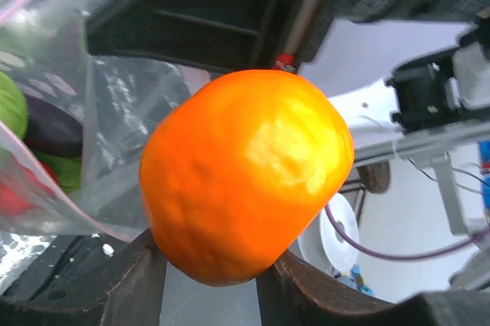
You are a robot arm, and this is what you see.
the orange toy fruit at <247, 159> grasp width: 6.8 cm
